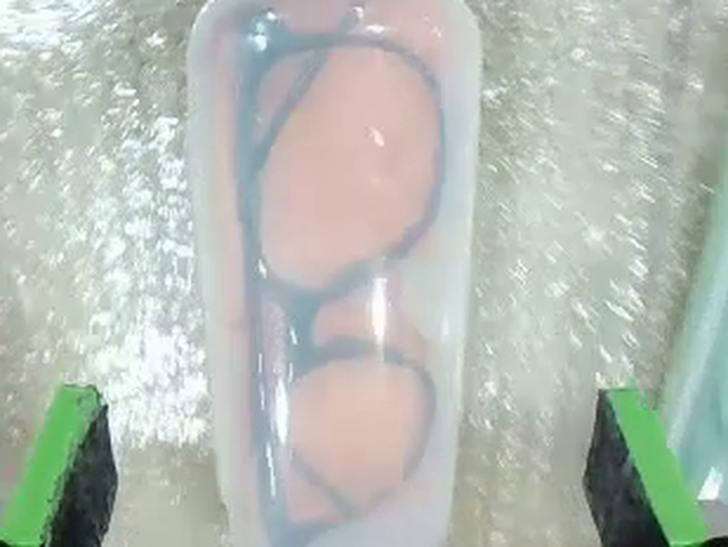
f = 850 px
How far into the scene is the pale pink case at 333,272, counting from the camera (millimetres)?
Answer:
209
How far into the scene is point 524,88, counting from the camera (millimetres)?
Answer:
193
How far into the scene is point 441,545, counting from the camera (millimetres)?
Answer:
253
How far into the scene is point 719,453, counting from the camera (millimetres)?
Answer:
214
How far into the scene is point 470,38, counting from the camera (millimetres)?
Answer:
184
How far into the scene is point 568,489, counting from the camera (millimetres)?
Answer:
249
